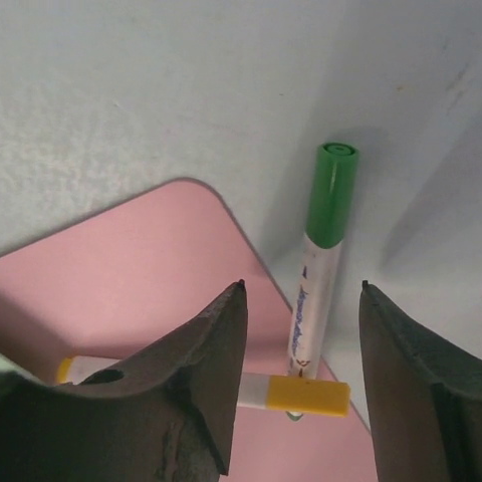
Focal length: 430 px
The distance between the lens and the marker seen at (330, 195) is 0.127 m.
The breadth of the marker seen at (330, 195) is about 0.011 m.
